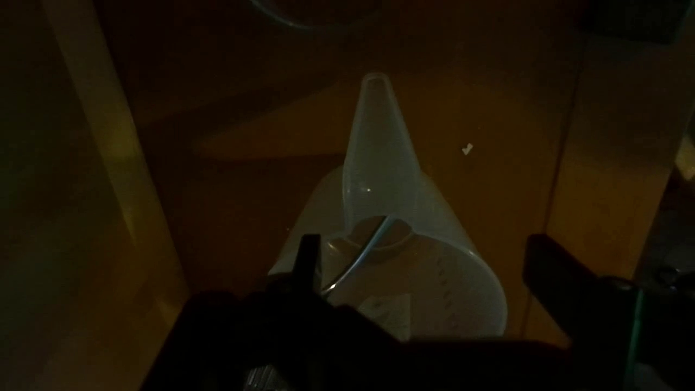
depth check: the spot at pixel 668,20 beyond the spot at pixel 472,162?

no

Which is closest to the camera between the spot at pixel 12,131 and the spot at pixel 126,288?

spot at pixel 12,131

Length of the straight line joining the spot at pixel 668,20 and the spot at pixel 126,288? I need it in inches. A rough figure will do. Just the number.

15

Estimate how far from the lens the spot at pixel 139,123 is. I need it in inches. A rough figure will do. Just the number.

12

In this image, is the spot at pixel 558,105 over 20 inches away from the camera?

no

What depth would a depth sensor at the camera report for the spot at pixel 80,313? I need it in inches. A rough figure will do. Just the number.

10

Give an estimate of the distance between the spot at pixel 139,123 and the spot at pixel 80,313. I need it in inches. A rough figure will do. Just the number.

5

